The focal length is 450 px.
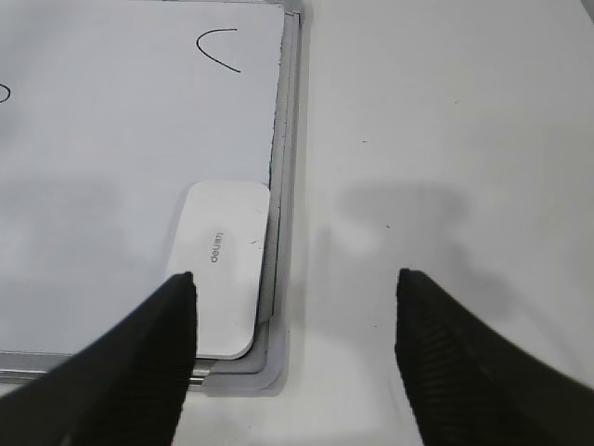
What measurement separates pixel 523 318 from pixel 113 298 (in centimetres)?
28.5

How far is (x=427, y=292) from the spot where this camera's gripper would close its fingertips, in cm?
3.6

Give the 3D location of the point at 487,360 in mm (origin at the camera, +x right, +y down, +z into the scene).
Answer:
(32, 26, 78)

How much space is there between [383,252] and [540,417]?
0.29m

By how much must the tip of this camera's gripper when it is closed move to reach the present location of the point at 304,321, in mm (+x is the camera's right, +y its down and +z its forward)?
(5, 55, 198)

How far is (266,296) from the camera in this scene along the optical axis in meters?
0.31

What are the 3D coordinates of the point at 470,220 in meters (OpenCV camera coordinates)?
(0.138, 0.012, 0.369)

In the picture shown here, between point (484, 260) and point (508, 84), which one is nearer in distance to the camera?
point (484, 260)

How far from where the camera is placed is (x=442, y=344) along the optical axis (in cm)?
8.9

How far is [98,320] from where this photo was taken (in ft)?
1.01

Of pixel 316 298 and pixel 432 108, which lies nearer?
pixel 316 298

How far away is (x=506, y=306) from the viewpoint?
1.069 feet

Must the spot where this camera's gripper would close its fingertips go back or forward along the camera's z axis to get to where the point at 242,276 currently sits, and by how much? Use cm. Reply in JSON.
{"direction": "forward", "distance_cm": 16.8}

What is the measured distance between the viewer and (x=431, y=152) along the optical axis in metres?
0.41

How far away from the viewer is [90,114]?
0.43 meters

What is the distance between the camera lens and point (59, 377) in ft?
0.24

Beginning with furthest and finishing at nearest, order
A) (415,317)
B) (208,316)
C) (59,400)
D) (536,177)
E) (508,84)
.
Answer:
(508,84) > (536,177) > (208,316) > (415,317) > (59,400)

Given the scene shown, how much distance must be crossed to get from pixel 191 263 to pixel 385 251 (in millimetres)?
148

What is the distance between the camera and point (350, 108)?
1.465 feet

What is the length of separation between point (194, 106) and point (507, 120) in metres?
0.30

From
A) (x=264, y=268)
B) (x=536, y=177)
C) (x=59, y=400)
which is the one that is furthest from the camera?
(x=536, y=177)

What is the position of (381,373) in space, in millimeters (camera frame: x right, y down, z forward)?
(54, 110, 298)

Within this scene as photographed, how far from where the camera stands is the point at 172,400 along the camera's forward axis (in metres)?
0.10

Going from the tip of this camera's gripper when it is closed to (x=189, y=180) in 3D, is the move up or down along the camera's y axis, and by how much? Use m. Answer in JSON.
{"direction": "up", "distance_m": 0.046}

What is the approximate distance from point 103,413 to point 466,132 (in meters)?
0.42

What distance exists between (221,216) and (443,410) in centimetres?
24.4
